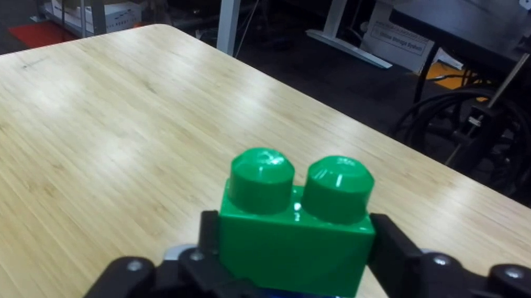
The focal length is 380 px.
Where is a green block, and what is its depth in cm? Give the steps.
Pixel: (296, 231)
Edge pixels: (220, 214), (374, 230)
Size in the image = sqrt((374 - 220)**2 + (230 - 214)**2) = 155 px
Real size ~ 6.0 cm
Distance from the camera = focal length * real size / size in the image = 380 * 6.0 / 155 = 14.7 cm
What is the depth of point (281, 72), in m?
2.20
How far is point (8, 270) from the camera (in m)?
0.21
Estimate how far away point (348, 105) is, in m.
2.00
